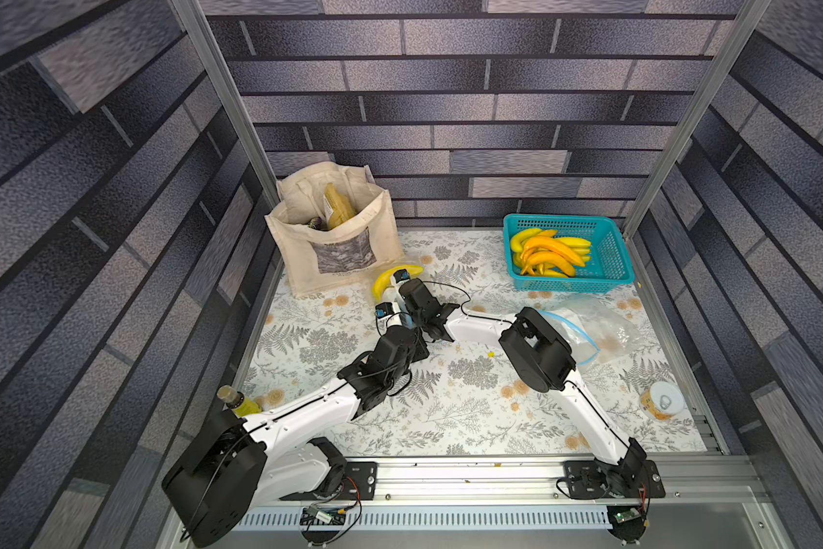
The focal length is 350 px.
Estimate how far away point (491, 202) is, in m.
1.193
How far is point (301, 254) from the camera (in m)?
0.931
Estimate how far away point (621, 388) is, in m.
0.884
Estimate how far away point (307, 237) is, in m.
0.854
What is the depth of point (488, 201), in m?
1.192
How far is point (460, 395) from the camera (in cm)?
87.7
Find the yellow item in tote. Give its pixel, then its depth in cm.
(343, 209), 95.6 cm
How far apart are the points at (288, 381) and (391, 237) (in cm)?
46.6
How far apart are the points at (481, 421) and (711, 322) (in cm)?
63.0
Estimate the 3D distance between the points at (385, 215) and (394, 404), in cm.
48.6
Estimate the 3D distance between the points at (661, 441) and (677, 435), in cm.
4.5
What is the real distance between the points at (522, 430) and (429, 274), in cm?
50.8
